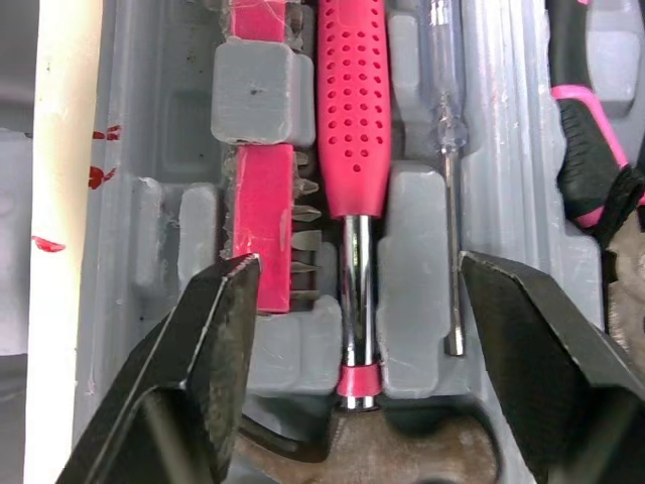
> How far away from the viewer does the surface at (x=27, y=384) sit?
Depth: 11.9 cm.
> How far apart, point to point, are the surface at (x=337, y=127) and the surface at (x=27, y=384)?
~12.2 cm
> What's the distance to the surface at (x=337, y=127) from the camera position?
It's 11.1 cm away.
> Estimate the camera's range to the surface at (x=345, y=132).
I'd say 11.0 cm.
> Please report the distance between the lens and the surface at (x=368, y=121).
Looks like 11.1 cm.
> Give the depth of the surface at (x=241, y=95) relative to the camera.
It's 11.1 cm away.
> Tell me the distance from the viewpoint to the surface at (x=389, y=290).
It's about 11.2 cm away.
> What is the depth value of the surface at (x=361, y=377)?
The depth is 10.7 cm.
